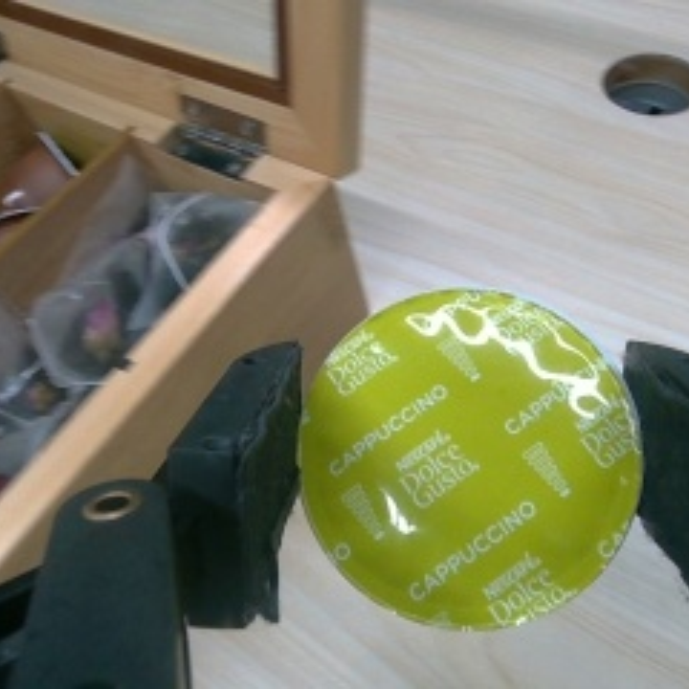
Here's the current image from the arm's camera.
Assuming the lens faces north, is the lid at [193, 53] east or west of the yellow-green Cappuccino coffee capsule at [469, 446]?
West
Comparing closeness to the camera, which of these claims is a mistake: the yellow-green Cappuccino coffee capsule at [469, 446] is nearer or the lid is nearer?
The lid is nearer
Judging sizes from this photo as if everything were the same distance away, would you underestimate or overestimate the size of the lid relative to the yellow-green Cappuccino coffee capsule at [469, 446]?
Underestimate
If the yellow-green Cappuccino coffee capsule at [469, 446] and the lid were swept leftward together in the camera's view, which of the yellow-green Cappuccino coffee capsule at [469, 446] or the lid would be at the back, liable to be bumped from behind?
The yellow-green Cappuccino coffee capsule
